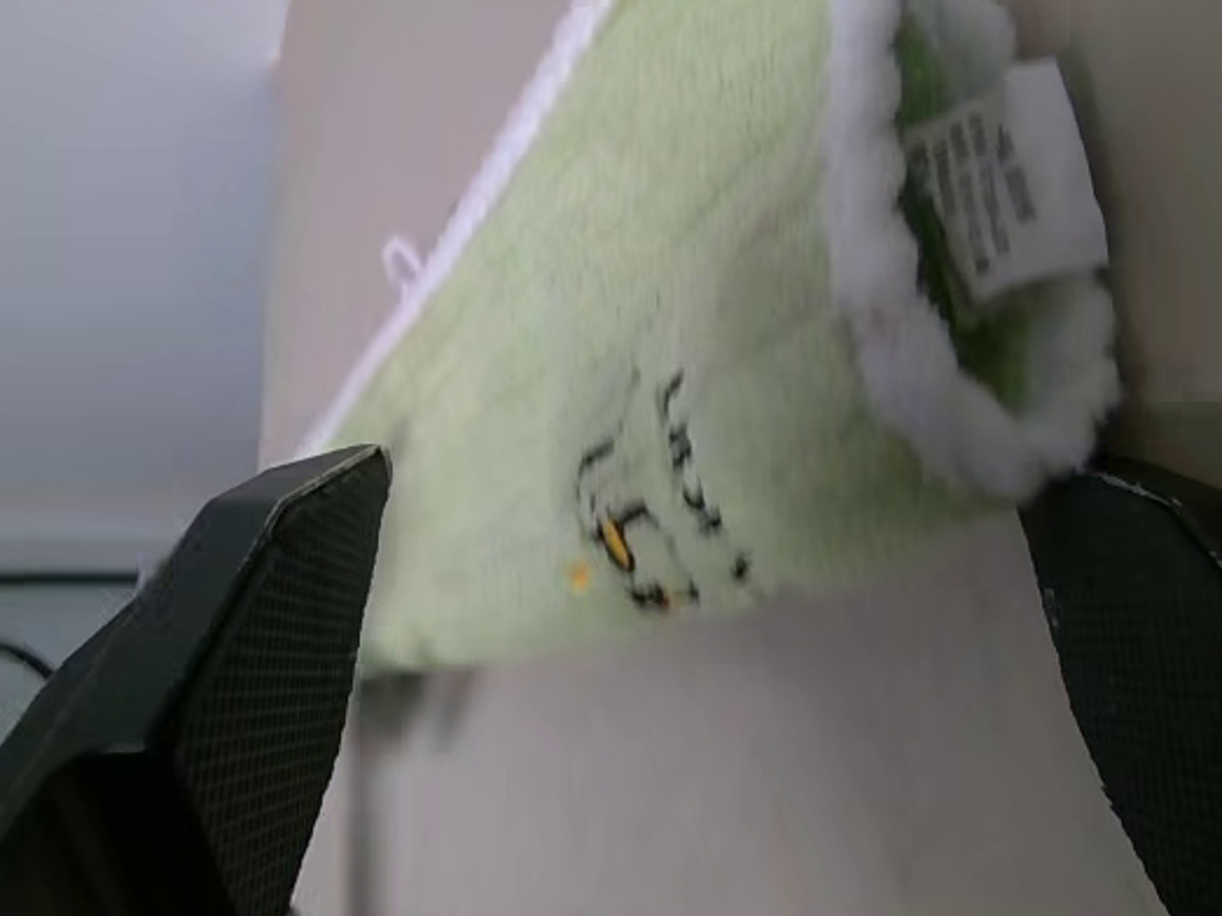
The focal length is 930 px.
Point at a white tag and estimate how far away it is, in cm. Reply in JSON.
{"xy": [1008, 192], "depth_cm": 8.2}
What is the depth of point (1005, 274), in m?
0.082
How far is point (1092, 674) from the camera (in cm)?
7.8
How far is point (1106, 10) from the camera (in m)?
0.086
